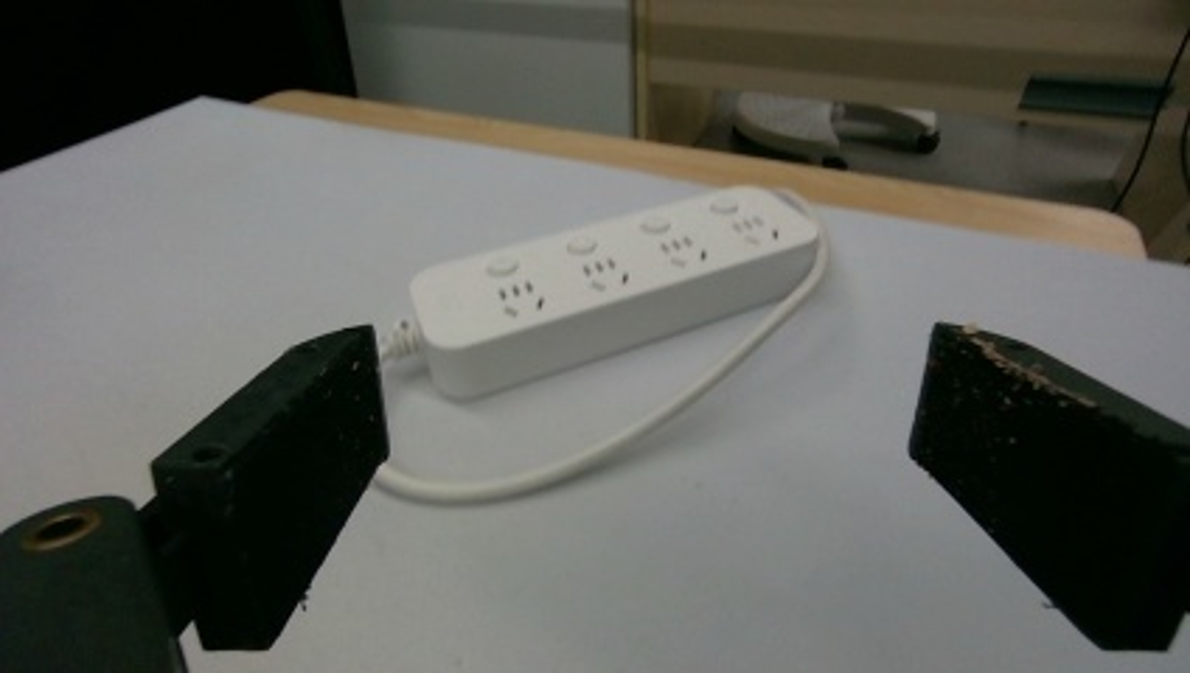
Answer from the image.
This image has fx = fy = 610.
The camera is separated from the power strip located at (534, 307) by 10.9 inches.
Lengthwise, the power strip located at (534, 307) comes in at around 7.9 inches.
